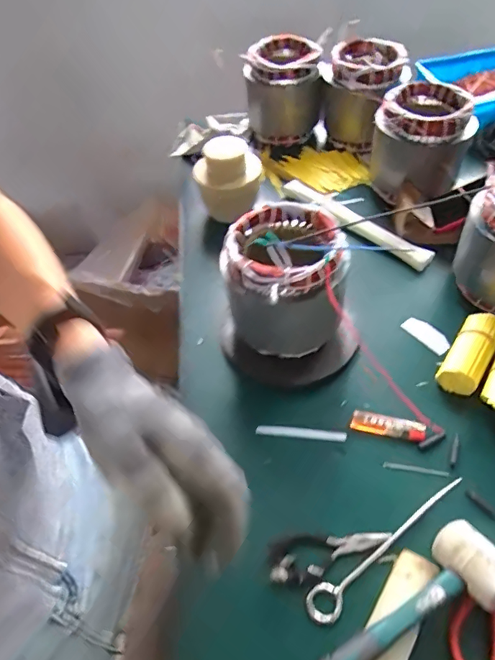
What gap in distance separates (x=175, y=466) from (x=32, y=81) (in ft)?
7.07

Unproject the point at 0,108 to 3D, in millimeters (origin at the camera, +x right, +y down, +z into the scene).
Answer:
(-1027, -922, 1962)

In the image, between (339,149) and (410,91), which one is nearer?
(410,91)

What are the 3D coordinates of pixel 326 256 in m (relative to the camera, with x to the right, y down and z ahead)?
(0.088, -0.083, 0.529)

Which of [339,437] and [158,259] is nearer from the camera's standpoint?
[339,437]

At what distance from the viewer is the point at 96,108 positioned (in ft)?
6.24

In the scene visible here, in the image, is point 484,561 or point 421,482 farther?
point 421,482

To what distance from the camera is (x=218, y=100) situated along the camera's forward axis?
5.323ft

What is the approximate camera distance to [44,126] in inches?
77.44

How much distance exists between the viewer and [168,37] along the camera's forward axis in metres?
1.66

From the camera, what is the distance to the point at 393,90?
787 mm

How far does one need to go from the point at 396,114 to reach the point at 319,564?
2.112ft

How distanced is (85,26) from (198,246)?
153.0 centimetres

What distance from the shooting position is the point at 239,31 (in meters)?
1.52

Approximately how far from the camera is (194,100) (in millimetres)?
1682

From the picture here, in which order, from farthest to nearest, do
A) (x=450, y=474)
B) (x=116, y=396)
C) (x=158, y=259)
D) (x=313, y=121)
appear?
(x=158, y=259), (x=313, y=121), (x=450, y=474), (x=116, y=396)

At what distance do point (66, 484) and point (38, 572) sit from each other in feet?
0.27

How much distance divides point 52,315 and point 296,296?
0.937 feet

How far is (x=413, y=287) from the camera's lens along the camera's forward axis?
0.72 metres

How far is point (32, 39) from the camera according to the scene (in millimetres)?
1889

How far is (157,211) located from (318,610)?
1.60 meters

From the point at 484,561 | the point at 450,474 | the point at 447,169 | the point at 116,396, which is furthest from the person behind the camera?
the point at 447,169

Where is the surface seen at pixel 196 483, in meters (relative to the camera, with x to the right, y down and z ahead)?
(-0.030, 0.090, 0.277)
